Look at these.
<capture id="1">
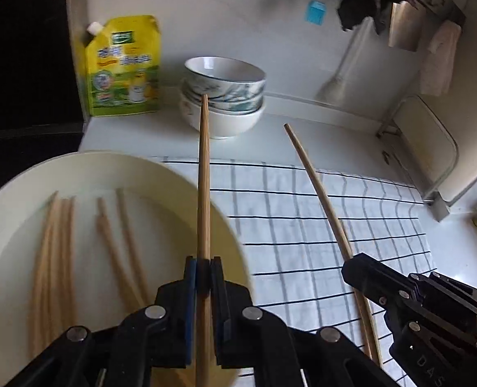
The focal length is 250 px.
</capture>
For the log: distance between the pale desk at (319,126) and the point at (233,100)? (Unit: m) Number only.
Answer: 0.273
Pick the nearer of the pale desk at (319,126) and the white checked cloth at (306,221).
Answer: white checked cloth
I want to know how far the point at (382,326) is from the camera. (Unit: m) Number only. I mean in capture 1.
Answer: 0.283
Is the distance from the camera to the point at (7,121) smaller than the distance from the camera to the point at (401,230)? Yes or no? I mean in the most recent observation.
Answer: Yes
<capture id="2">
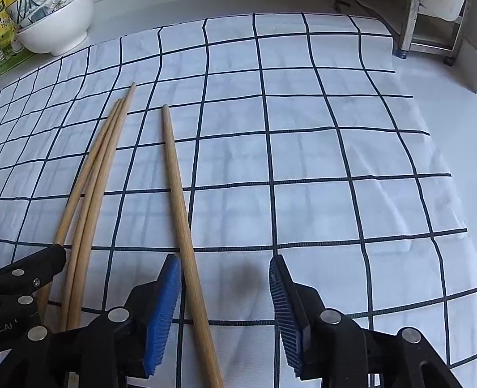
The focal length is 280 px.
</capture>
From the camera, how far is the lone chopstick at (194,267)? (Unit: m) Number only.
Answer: 0.137
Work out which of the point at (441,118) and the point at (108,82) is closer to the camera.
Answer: point at (441,118)
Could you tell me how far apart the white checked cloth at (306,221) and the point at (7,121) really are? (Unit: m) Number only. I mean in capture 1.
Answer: 0.528
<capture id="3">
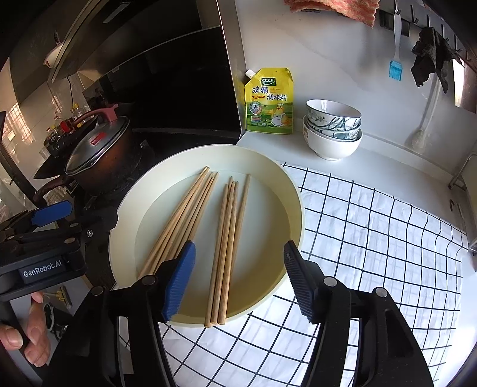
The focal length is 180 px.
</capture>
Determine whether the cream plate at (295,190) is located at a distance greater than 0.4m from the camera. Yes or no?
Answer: No
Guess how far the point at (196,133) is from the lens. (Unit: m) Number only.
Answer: 0.505
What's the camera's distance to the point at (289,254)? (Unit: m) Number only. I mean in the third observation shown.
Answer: 0.101
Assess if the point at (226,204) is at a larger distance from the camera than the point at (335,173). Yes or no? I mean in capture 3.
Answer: No
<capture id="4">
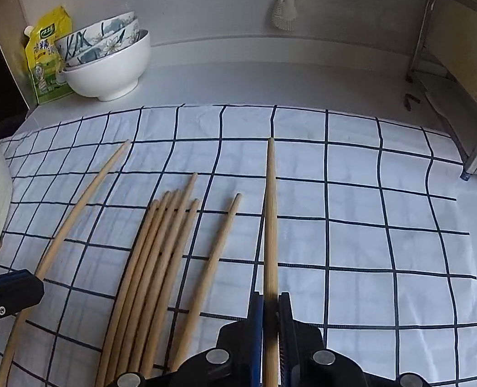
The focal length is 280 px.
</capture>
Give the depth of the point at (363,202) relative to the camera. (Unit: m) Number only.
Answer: 0.204
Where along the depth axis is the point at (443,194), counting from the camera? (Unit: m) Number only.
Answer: 0.201
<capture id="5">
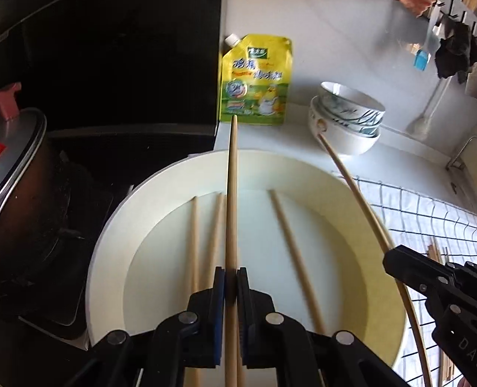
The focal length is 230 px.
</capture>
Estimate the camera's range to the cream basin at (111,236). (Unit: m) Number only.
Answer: 0.176
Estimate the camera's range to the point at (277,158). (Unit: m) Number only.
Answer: 0.251
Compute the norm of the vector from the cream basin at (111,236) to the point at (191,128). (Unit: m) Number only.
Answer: 0.263
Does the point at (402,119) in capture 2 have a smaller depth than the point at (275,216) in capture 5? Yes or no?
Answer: Yes
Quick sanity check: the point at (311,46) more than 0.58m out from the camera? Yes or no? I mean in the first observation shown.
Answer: No
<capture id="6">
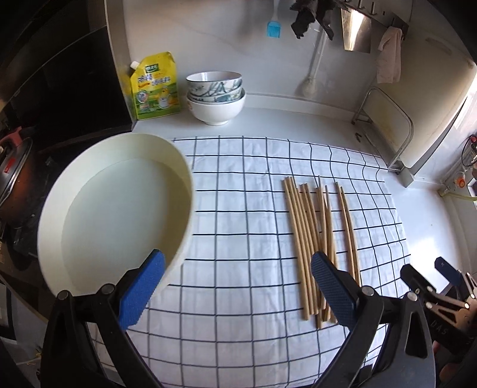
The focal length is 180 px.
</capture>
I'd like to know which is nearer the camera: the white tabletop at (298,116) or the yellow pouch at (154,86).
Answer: yellow pouch
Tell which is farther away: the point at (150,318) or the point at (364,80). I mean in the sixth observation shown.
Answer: point at (364,80)
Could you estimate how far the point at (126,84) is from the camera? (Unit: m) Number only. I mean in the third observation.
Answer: 0.444
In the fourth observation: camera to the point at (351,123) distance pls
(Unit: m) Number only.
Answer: 0.225
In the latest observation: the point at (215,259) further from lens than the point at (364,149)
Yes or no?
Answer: No
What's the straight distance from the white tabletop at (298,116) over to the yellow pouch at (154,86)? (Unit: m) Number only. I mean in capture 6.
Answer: 0.396
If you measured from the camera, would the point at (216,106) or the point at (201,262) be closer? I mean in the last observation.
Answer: point at (201,262)
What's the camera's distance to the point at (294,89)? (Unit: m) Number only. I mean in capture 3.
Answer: 0.365
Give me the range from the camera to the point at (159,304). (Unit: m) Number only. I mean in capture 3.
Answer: 0.062
